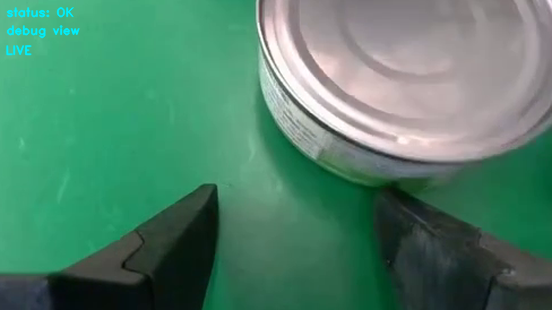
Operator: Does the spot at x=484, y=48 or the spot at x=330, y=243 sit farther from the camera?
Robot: spot at x=330, y=243
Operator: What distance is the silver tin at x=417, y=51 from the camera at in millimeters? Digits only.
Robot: 87
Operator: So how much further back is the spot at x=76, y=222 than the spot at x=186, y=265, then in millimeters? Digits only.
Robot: 31
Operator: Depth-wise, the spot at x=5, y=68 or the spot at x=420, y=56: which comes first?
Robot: spot at x=420, y=56
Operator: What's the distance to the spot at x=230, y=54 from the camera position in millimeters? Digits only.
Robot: 127
